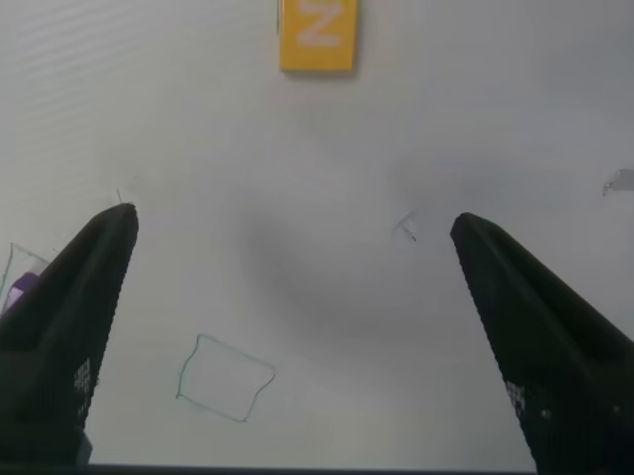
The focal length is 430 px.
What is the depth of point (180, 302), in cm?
23.5
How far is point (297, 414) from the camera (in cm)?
26.2
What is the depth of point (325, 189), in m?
0.208
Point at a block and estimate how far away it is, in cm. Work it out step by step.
Pixel: (318, 28)
Endpoints: (280, 35), (355, 35)
Size in the image = 355 - 280 = 75 px
Real size: about 3.0 cm
Depth = focal length * real size / size in the image = 430 * 3.0 / 75 = 17.2 cm
